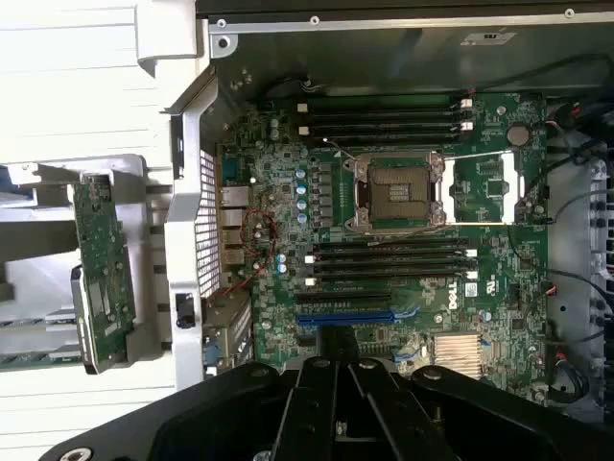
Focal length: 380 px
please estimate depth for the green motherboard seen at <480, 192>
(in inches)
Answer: 14.0 inches.
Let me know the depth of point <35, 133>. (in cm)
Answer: 37.9 centimeters.
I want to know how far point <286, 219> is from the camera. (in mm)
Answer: 359 millimeters.
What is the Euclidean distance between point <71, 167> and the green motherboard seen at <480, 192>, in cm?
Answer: 40.1 centimeters.
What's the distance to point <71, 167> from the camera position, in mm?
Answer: 374 millimeters.
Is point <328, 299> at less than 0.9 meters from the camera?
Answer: Yes.
